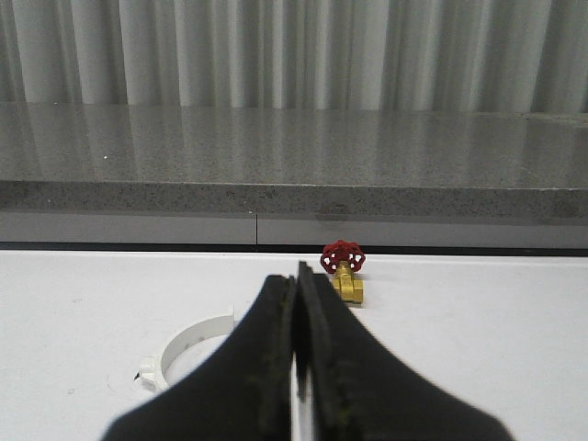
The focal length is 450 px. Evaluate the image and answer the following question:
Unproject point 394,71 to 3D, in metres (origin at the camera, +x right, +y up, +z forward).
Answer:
(0.229, 0.296, 1.039)

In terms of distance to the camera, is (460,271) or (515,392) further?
(460,271)

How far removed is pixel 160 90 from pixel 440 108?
67.5 centimetres

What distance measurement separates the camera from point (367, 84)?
1.03m

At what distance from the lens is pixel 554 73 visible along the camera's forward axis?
1.05 metres

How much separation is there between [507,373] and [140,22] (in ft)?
3.29

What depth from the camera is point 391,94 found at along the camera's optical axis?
1.06m

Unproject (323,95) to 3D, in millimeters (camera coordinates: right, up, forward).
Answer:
(66, 240, 1028)

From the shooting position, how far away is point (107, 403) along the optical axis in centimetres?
35.3

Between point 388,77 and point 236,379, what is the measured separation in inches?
40.68

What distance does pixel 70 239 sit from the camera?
0.60 m

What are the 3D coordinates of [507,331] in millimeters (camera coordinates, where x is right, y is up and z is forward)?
(206, -127, 440)

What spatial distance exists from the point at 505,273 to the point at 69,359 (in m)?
0.48

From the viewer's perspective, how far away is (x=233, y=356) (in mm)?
80

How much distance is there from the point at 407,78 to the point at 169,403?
107.1 centimetres

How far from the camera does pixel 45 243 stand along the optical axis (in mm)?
605

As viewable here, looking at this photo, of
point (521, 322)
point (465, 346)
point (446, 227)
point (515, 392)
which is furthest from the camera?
point (446, 227)

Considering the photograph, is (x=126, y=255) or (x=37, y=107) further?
(x=37, y=107)

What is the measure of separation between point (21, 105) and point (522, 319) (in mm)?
1175

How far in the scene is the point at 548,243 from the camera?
1.957ft

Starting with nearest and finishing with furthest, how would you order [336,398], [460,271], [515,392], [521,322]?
1. [336,398]
2. [515,392]
3. [521,322]
4. [460,271]

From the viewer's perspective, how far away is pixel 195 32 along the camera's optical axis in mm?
1010
